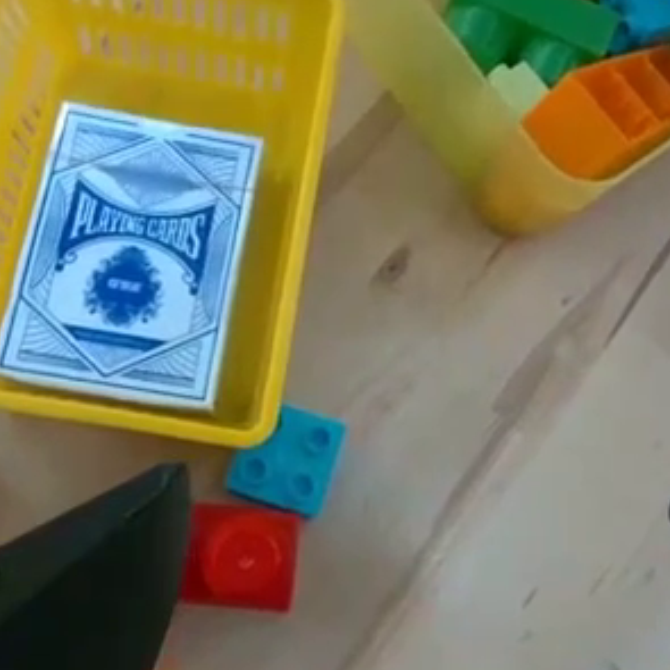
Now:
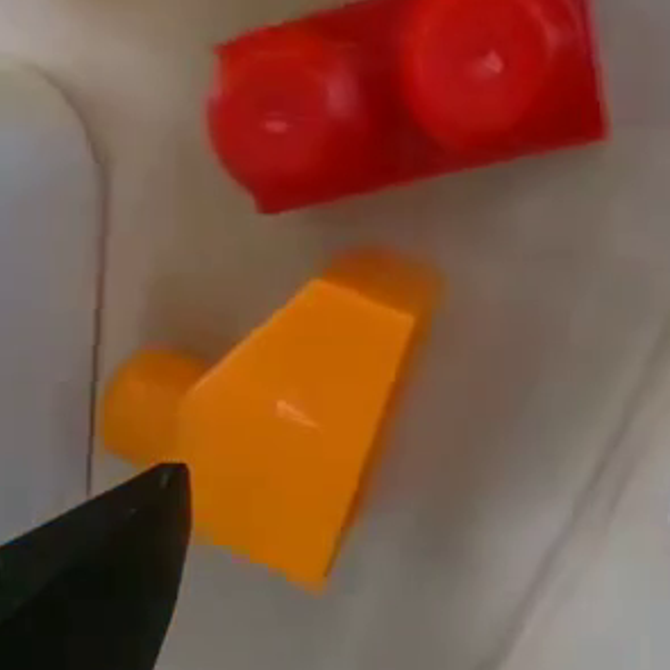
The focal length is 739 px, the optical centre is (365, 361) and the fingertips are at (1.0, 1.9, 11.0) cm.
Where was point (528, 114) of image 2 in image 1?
[258, 590]
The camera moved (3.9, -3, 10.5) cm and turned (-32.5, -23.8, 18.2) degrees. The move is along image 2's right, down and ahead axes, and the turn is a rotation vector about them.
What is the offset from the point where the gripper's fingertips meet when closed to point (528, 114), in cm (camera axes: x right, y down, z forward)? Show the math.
In image 1: (258, 590)
Lens distortion: small
With the camera's turn undone = (258, 590) rotated by (32.5, 23.8, -18.2) degrees = (584, 131)
Parallax in x = 584 - 528 = 56 px
Pixels from centre = 584 - 365 = 219 px
Depth = (focal length · move right - pixels from centre · move ahead) / parallax = (739 · 3.9 - 219 · 10.5) / 56 = (2882.1 - 2299.5) / 56 = 582.6 / 56 = 10.4 cm
Right of the camera = (x - centre x) · depth / focal length = (528 - 365) · 10.4 / 739 = 2.3 cm
Down from the camera = (y - centre y) · depth / focal length = (114 - 361) · 10.4 / 739 = -3.5 cm
Offset = (right, down, depth) - fingertips = (2.3, -3.5, 10.4) - (1.0, 1.9, 11.0) = (1.3, -5.4, -0.6) cm
Between the fingers? no
